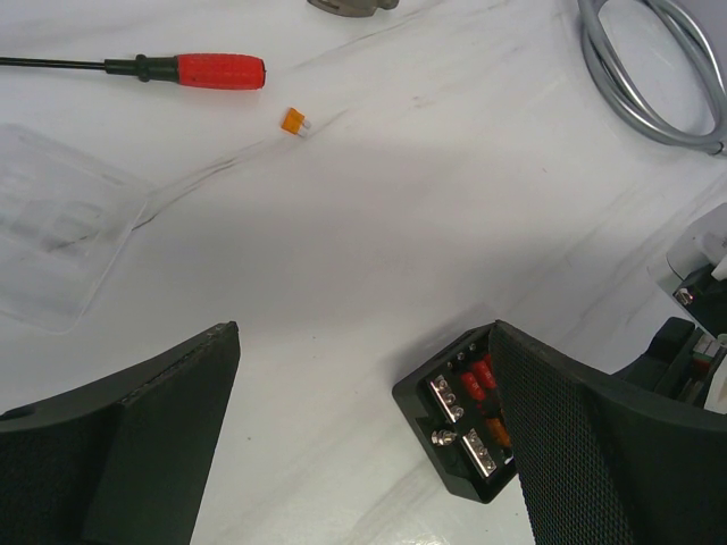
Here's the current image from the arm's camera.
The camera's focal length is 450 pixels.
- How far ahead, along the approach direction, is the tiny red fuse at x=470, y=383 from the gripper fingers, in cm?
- Around 4.7 centimetres forward.
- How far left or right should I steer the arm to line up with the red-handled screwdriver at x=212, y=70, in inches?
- I'd say 3.6 inches to the left.
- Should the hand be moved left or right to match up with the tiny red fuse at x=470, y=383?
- Right, that's it.
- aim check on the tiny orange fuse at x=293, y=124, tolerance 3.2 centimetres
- No.
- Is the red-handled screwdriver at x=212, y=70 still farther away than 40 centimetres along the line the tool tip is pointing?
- No.
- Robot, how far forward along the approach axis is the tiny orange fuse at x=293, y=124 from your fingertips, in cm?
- That'd be 20.6 centimetres.
